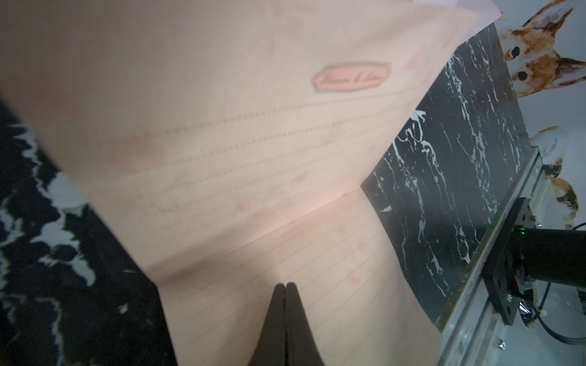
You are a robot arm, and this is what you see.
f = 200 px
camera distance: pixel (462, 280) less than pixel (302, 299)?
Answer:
no
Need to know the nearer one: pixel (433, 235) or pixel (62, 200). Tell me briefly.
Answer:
pixel (62, 200)
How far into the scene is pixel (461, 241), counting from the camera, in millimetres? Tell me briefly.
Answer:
Maybe 230 millimetres.
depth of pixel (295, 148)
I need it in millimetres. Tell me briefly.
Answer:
77 millimetres.
